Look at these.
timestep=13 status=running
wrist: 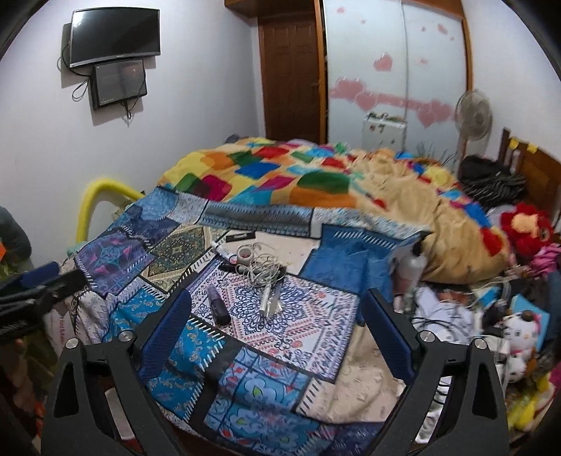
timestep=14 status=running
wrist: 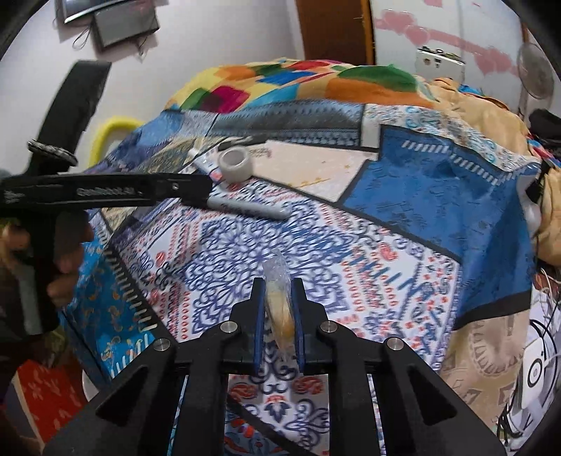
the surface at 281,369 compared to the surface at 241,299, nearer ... the surface at 281,369
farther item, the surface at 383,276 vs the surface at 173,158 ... the surface at 173,158
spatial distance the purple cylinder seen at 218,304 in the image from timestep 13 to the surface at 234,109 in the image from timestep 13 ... 242.6 centimetres
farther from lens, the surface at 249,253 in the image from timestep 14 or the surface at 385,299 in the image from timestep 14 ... the surface at 249,253 in the image from timestep 14
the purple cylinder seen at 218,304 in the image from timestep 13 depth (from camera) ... 35.0 centimetres
